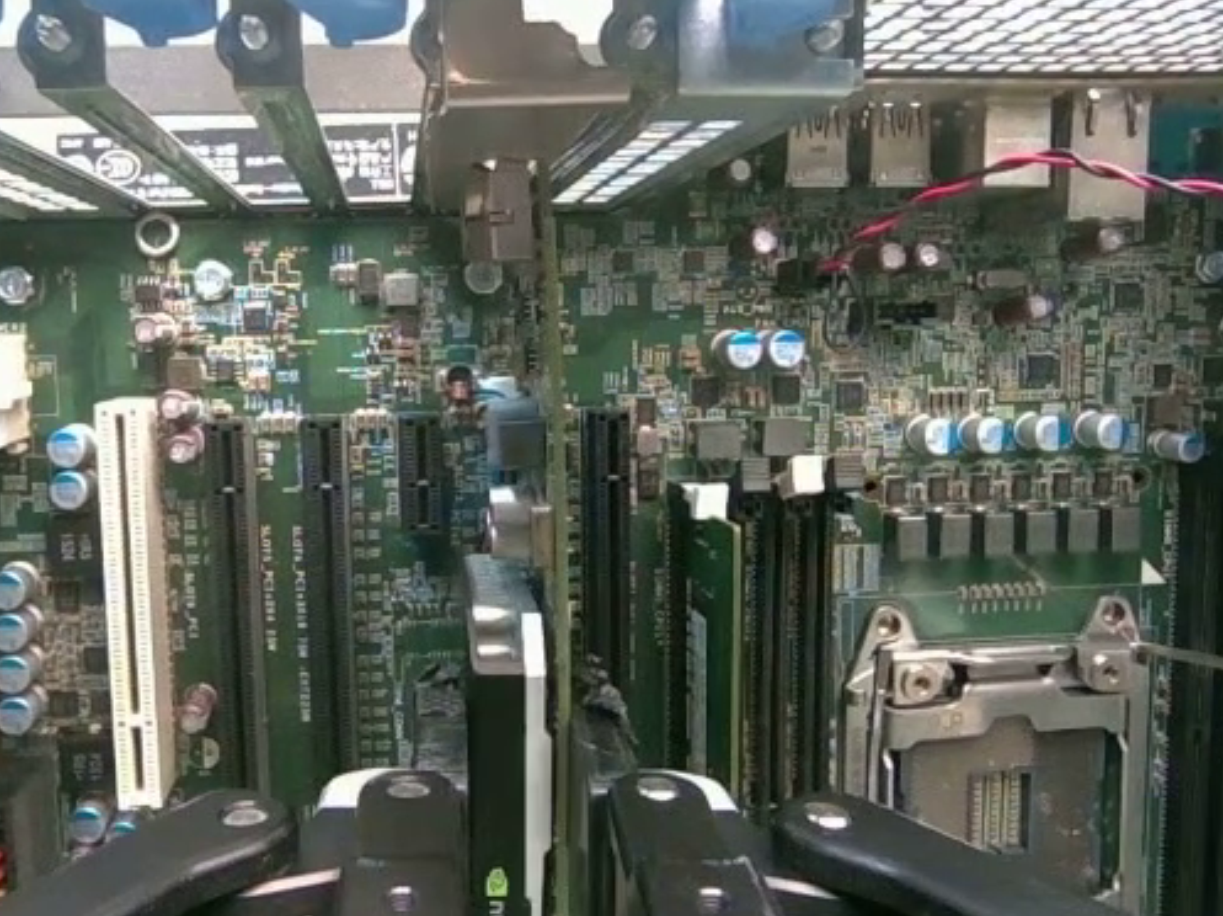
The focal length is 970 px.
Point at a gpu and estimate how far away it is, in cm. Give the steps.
Position in the image: (505, 796)
Edge pixels: (467, 766), (546, 764)
Span in pixels = sqrt((546 - 467)**2 + (766 - 764)**2) = 79 px
Actual span ~ 1.1 cm
Distance = focal length * actual span / span in pixels = 970 * 1.1 / 79 = 13.5 cm
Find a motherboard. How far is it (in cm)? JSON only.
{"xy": [864, 382], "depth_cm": 21.9}
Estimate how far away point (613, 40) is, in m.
0.104
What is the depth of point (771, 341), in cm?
20.9
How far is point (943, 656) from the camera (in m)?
0.222
